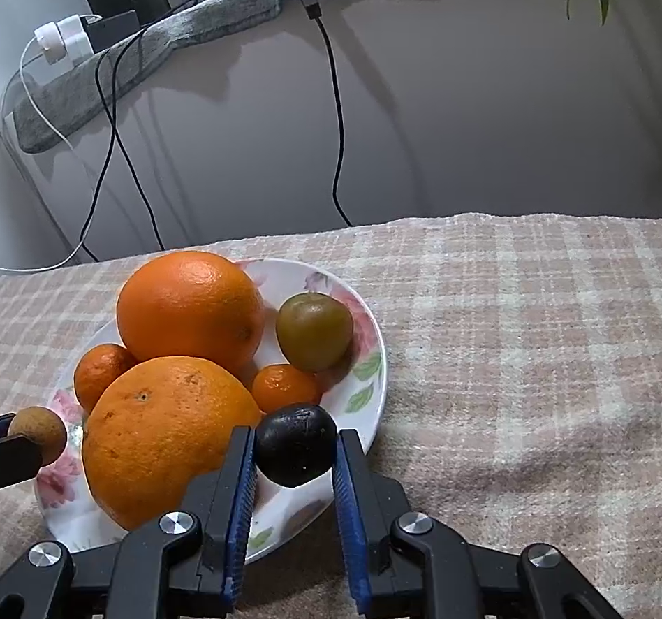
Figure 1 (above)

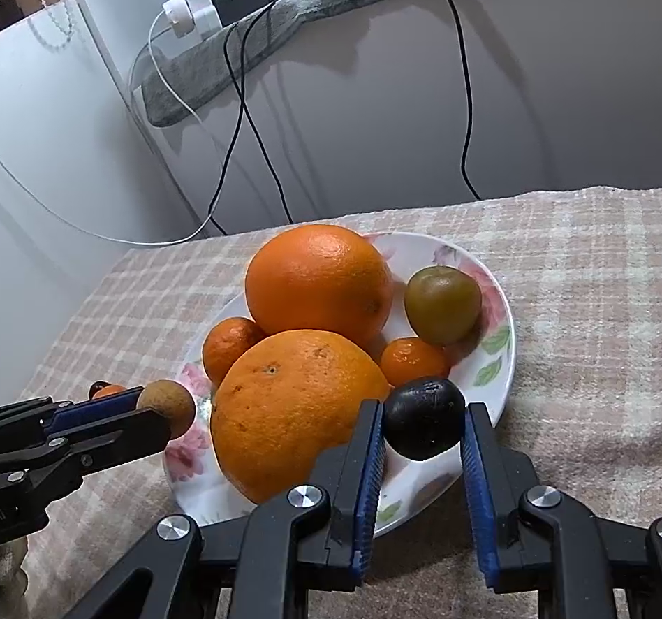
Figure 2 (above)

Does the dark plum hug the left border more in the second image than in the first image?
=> No.
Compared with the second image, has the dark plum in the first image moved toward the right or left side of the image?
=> Left.
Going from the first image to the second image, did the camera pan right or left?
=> Left.
